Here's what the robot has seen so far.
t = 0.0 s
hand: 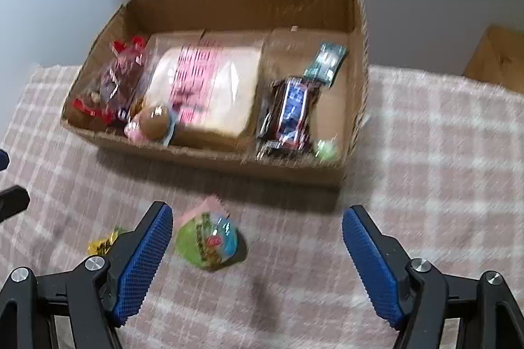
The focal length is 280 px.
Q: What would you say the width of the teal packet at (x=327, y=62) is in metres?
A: Approx. 0.026m.
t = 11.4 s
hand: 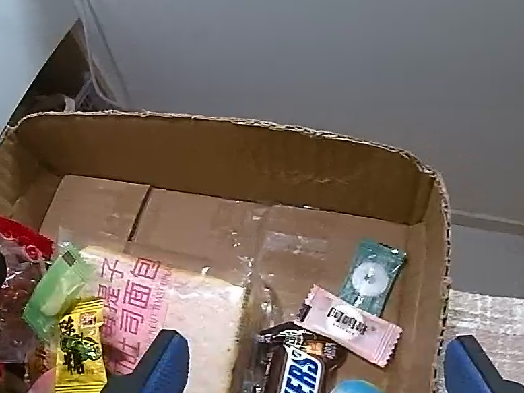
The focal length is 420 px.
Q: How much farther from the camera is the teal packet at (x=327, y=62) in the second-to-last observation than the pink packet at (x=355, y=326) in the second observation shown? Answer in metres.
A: 0.044m.
